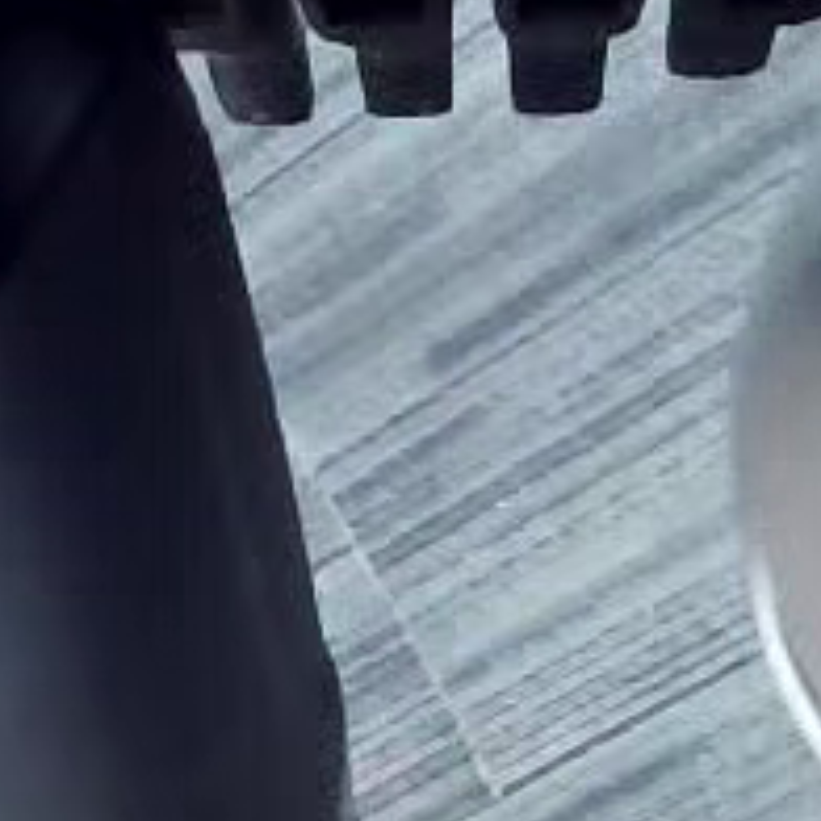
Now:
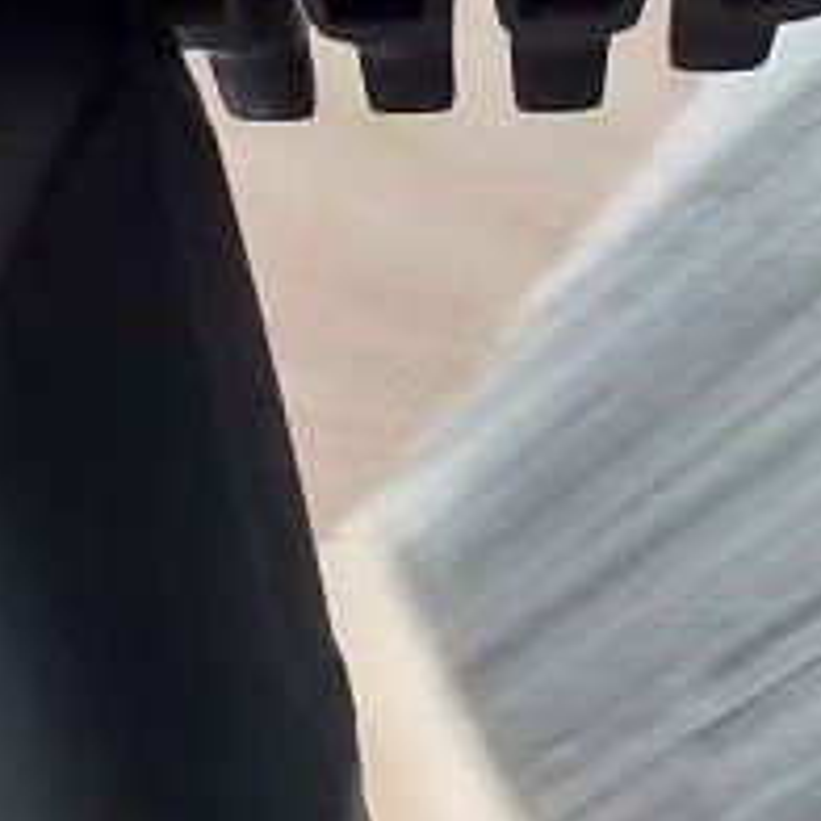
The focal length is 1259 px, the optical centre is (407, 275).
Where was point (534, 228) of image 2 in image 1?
out of view
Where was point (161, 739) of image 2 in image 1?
on the gripper
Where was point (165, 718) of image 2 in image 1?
on the gripper
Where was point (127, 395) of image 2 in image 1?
on the gripper
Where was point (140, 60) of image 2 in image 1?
on the gripper
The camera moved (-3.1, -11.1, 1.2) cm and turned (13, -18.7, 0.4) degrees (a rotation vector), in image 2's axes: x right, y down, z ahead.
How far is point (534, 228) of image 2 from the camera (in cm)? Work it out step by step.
In image 1: out of view, so can't triangulate
Depth ≈ 64.2 cm
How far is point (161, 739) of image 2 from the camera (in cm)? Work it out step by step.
In image 1: it moves with the camera, so can't triangulate
Depth ≈ 6.0 cm
